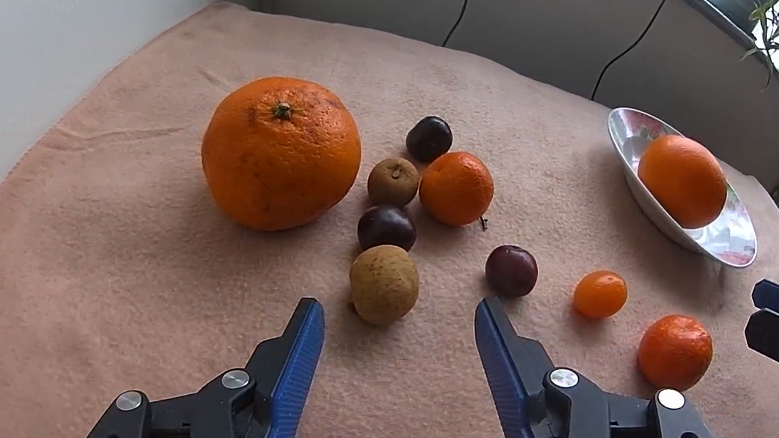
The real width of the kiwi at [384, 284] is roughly 25 millimeters.
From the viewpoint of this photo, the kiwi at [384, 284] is 131 millimeters away.
